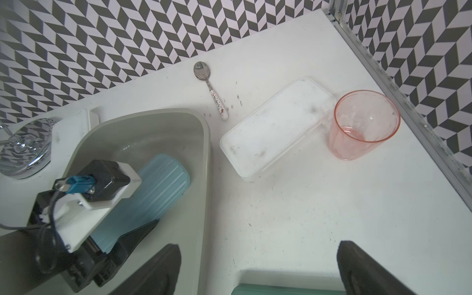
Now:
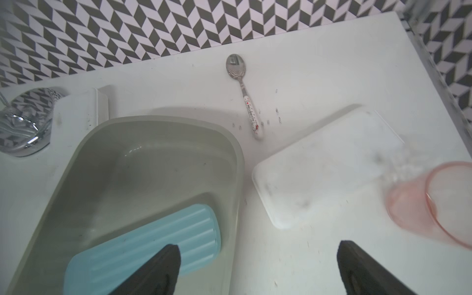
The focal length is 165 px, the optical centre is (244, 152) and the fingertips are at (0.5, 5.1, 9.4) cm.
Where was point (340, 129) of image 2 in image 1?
[283, 96]
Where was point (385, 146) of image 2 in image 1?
[317, 100]
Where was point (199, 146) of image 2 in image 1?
[177, 134]
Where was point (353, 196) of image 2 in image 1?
[303, 145]
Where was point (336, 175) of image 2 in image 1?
[284, 129]
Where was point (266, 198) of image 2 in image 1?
[232, 157]
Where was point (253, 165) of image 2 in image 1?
[220, 137]
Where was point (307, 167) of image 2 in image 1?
[261, 128]
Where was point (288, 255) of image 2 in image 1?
[257, 200]
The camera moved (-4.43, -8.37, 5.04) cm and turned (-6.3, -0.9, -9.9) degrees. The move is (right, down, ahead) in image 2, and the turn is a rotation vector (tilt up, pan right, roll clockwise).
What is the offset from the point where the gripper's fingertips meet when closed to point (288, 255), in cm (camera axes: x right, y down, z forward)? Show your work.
In image 1: (257, 200)
Lens distortion: small
With the camera's turn undone = (257, 200) rotated by (6.3, 0.9, 9.9) degrees = (253, 183)
Shift in y = 183 - 255 = -72 px
Pixels from centre = 183 - 152 = 31 px
Depth = (focal length · move down - pixels from centre · move ahead) / shift = (165 · (-8.37) - 31 · 5.04) / (-72) = (-1381.05 - 156.24) / (-72) = -1537.29 / (-72) = 21.4 cm
Right of the camera ≈ 5.8 cm
Down from the camera ≈ 12.5 cm
Offset = (right, down, depth) - fingertips = (5.8, 12.5, 21.4) - (0.5, 5.1, 9.4) = (5.3, 7.4, 12.0) cm
Between the fingers? no
